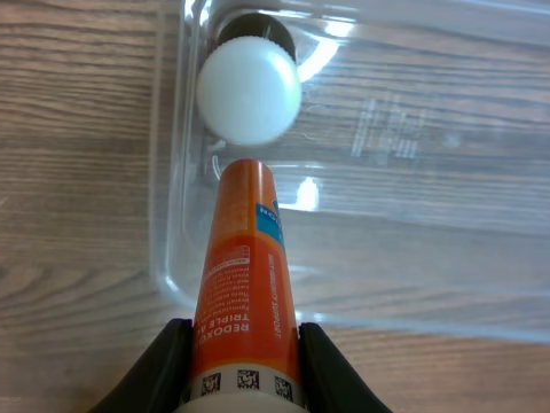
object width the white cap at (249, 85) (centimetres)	3
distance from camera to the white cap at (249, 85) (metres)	0.10
